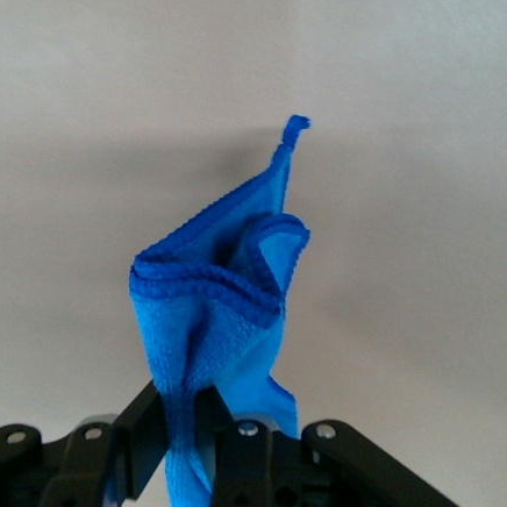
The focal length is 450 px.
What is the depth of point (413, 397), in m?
0.364
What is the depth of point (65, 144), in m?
0.391
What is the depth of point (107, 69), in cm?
36.0
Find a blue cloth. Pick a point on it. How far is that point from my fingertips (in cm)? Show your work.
Where the fingertips would meet: at (182, 393), depth ≈ 16.4 cm
Blue cloth: at (207, 286), depth ≈ 13.3 cm
Ahead = object depth - fingertip depth = 13.3 - 16.4 = -3.1 cm
Right of the fingertips ≈ 0.9 cm
Down from the fingertips ≈ -4.3 cm
Straight-line distance = sqrt(ahead^2 + right^2 + down^2) = sqrt((-3.1)^2 + 0.9^2 + (-4.3)^2) = 5.4 cm
